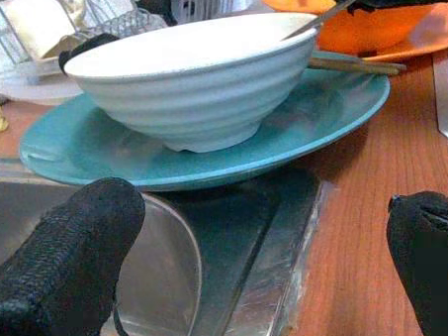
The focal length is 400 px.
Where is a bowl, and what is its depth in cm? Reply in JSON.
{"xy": [196, 78], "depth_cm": 18.7}
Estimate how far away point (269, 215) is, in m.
0.20
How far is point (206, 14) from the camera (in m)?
0.56
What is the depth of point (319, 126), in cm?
25.0
